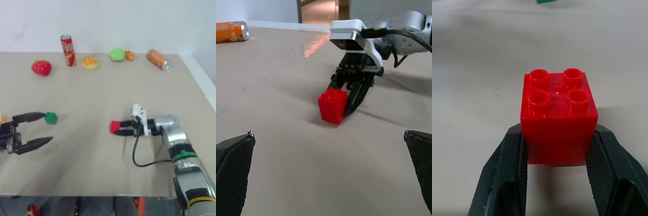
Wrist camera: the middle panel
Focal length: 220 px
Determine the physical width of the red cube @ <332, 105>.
About 4cm.

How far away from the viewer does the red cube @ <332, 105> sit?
The red cube @ <332, 105> sits about 29cm away.

